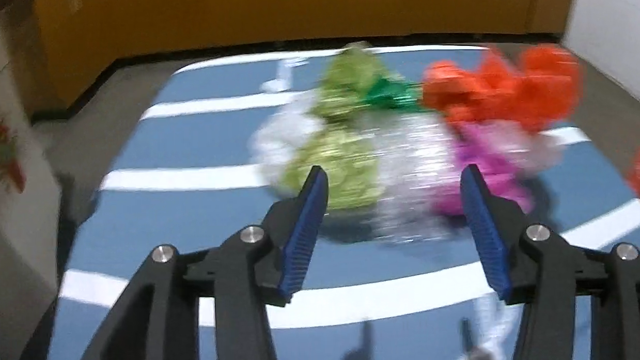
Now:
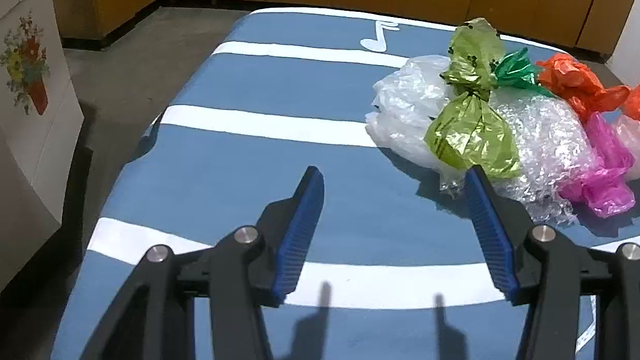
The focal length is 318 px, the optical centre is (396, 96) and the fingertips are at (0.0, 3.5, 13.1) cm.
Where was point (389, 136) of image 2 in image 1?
[267, 175]
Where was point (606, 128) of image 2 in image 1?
[481, 133]
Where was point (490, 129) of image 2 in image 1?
[348, 159]
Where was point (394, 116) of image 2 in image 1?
[268, 157]
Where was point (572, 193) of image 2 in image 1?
[452, 208]
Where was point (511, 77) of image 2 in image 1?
[376, 101]
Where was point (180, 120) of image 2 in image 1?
[116, 185]
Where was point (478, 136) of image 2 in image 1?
[336, 168]
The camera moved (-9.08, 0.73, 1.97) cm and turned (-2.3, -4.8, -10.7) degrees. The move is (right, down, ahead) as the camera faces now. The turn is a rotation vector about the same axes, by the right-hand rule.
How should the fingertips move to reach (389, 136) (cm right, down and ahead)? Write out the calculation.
Match in image 1: (267, 175)
Lens distortion: too large to triangulate
Depth ≈ 23.9 cm
Right of the camera = (x - centre x) * depth / focal length = (389 - 396) * 23.9 / 318 = -0.5 cm
Down from the camera = (y - centre y) * depth / focal length = (136 - 96) * 23.9 / 318 = 3.0 cm
From the fingertips = (right, down, depth) - fingertips = (-0.5, 3.0, 23.9) - (0.0, 3.5, 13.1) = (-0.5, -0.5, 10.8) cm
Would the fingertips close on that exact spot? no
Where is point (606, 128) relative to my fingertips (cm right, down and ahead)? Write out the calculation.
Match in image 1: (481, 133)
Lens distortion: too large to triangulate
Depth ≈ 22.0 cm
Right of the camera ≈ 17.4 cm
Down from the camera ≈ 2.7 cm
From the fingertips = (right, down, depth) - fingertips = (17.4, 2.7, 22.0) - (0.0, 3.5, 13.1) = (17.4, -0.8, 8.9) cm
Would the fingertips close on that exact spot? no
